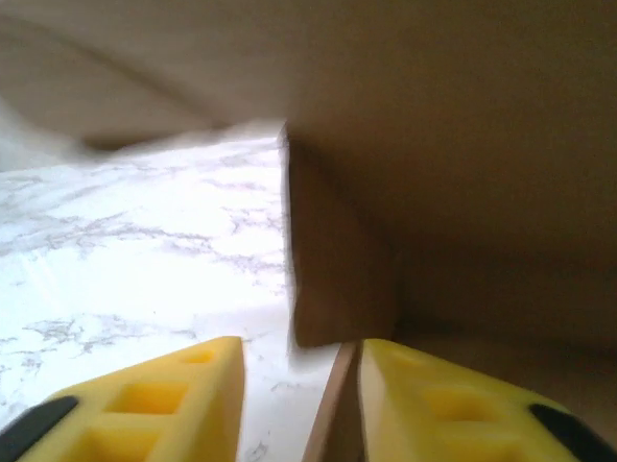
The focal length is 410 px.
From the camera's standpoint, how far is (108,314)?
0.284 m

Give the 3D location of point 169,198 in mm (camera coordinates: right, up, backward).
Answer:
(-147, 34, -431)

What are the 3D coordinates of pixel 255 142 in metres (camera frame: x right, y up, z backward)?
(-0.071, 0.118, -0.543)

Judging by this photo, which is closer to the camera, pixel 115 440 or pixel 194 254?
pixel 115 440

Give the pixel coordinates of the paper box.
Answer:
[469,141]

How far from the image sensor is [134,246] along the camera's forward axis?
1.170 ft

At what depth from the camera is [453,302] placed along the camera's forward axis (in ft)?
0.649

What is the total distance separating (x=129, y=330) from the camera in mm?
267

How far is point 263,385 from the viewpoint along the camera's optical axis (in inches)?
8.55

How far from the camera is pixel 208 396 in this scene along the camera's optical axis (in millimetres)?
67

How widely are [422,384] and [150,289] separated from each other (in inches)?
10.60

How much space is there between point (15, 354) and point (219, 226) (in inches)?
6.92

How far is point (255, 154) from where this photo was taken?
19.79 inches

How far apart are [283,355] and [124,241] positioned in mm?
212

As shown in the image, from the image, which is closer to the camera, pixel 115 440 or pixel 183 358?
pixel 115 440

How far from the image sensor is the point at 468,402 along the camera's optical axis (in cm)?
7.1

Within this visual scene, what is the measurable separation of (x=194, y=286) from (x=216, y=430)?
23.5cm

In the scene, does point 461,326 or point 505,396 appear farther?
point 461,326
